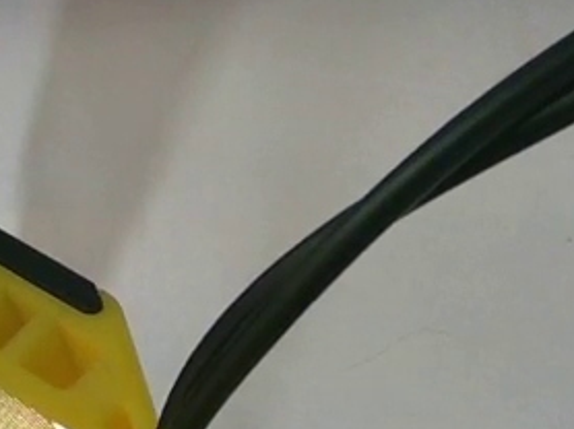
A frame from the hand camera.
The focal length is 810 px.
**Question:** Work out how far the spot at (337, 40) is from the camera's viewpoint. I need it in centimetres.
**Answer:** Roughly 29.6 centimeters

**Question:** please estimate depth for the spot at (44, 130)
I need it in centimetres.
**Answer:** Roughly 45.0 centimeters

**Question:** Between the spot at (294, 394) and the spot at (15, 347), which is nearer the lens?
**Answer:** The spot at (15, 347)

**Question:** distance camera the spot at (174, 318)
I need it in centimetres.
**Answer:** Roughly 36.5 centimeters

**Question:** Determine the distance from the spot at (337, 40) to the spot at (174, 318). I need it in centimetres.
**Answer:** Roughly 14.6 centimeters

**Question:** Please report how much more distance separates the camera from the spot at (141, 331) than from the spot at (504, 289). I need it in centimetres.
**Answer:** Roughly 13.3 centimeters

